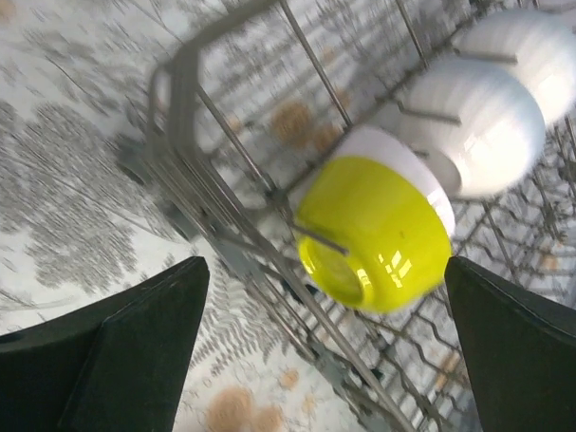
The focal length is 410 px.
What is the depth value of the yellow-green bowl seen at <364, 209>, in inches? about 9.3 in
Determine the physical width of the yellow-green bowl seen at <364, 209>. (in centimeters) about 10.2 cm
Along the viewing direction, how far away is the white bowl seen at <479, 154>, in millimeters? about 280 mm
